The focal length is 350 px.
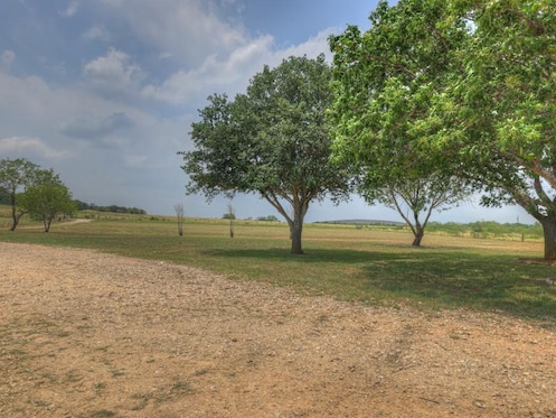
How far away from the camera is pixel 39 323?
890cm

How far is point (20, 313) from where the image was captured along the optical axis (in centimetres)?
984

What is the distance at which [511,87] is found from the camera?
11.0 meters

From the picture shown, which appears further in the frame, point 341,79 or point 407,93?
point 341,79

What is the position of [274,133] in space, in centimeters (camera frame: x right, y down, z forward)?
(-21, -550, 2575)

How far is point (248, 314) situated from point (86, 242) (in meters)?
37.1

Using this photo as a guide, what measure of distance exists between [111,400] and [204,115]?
27.5 m

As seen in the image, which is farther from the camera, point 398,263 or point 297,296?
point 398,263

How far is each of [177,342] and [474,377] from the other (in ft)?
19.1

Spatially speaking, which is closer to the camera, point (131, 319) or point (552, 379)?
point (552, 379)

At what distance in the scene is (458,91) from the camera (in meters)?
11.0

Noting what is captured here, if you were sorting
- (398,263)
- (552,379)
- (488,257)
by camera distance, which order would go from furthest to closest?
1. (488,257)
2. (398,263)
3. (552,379)

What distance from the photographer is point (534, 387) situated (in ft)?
17.8

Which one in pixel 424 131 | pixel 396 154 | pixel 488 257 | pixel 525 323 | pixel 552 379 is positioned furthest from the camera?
pixel 488 257

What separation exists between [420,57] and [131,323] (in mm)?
16037

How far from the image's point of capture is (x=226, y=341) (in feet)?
24.9

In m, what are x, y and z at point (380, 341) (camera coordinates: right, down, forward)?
(2.33, 2.98, 7.67)

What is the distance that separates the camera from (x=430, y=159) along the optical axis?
47.0 ft

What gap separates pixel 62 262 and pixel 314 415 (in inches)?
814

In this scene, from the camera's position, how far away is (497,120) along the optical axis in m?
11.6

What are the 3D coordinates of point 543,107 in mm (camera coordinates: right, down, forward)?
(7522, -2879, 9764)

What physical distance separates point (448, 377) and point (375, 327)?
9.70ft

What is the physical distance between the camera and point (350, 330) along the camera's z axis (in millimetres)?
8493
